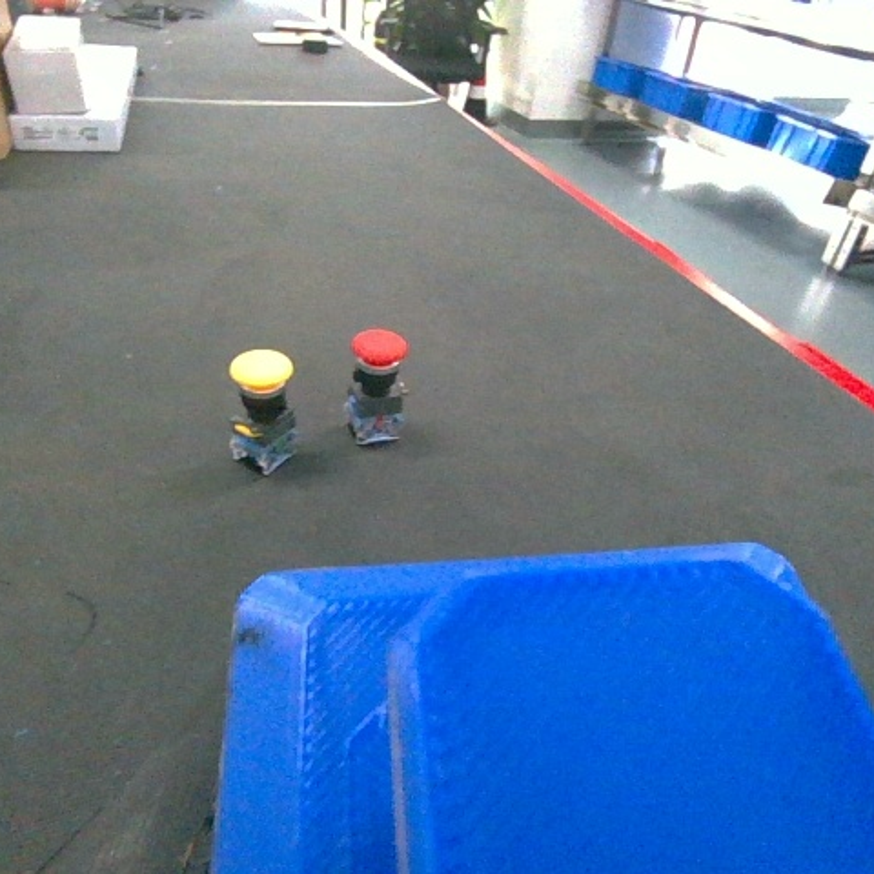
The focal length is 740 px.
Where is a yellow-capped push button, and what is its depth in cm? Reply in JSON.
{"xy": [261, 372], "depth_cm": 46.8}
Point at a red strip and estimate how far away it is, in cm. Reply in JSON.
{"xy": [856, 386], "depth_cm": 68.6}
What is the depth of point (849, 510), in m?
0.535
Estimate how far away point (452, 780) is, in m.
0.072
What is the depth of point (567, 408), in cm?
61.2
